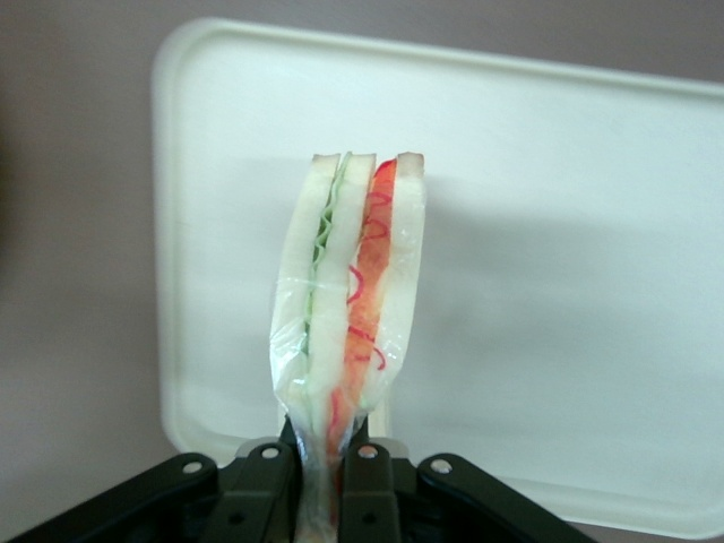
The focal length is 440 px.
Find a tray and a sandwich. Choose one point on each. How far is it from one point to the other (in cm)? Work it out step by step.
Tray: at (566, 225), depth ~ 23.6 cm
Sandwich: at (347, 293), depth ~ 13.2 cm
Offset across the image ~ 11.8 cm
Depth offset = 23.6 - 13.2 = 10.4 cm
Straight-line distance = sqrt(offset across the image**2 + depth offset**2) = sqrt(11.8**2 + 10.4**2) = 15.7 cm
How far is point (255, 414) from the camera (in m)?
0.290
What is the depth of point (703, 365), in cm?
25.6
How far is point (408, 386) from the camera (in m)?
0.274
